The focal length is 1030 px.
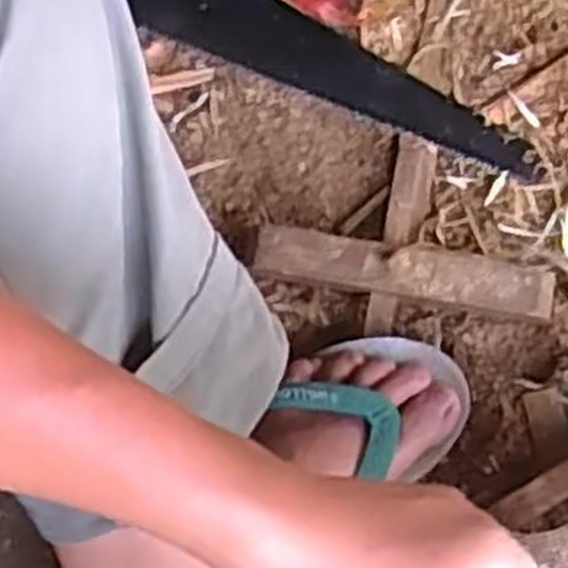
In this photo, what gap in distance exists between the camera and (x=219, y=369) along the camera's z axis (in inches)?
19.54

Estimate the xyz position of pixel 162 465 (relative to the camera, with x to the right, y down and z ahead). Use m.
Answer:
(-0.037, 0.056, 0.325)

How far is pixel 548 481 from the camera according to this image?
59.9 centimetres

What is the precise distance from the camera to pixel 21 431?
0.314 m

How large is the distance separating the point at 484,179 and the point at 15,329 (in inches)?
17.29

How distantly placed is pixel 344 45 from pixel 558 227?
202 mm

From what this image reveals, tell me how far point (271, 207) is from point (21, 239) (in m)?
0.306

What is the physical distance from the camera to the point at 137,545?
52.8cm

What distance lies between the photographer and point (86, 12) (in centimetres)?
41.1

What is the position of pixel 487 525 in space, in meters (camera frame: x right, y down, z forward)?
(0.077, 0.091, 0.384)

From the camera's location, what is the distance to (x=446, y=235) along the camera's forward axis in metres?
0.671

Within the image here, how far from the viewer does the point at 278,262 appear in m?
0.641

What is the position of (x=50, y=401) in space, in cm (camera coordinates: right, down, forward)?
(-6.9, 3.5, 31.5)

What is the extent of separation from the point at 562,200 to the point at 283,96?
208 millimetres

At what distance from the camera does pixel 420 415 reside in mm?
608

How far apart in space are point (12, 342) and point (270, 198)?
0.408 m

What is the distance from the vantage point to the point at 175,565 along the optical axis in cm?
53.6

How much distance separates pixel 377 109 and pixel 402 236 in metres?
0.109
